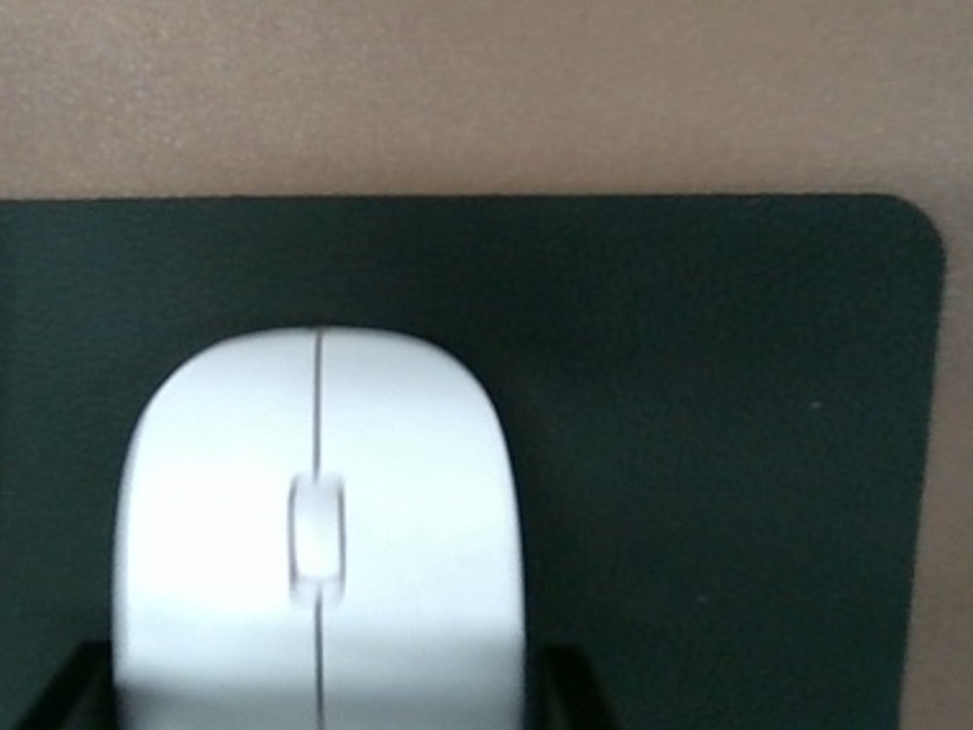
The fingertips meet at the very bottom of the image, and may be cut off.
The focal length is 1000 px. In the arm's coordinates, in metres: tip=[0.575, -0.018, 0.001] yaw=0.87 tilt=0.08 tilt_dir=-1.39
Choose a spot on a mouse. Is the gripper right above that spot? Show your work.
Mouse: pixel (318, 621)
Where the gripper would land: (329, 724)
Offset right in the picture: about 0.003 m
Offset up in the picture: about 0.030 m
Picture right, in the arm's axes = (cos(yaw), sin(yaw)) = (cos(0.87), sin(0.87)) = (0.645, 0.764)
Picture up, in the arm's axes = (-sin(yaw), cos(yaw)) = (-0.764, 0.645)
Move = offset right * picture right + offset up * picture up = 0.003 * (0.645, 0.764) + 0.030 * (-0.764, 0.645) = (-0.021, 0.022) m
New position = tip + move = (0.575, -0.018) + (-0.021, 0.022) = (0.554, 0.004) m
Length of the move = sqrt((-0.021)^2 + 0.022^2) = 0.030 m
Lined up (within 0.02 m)? 0.030 >= 0.02, so no
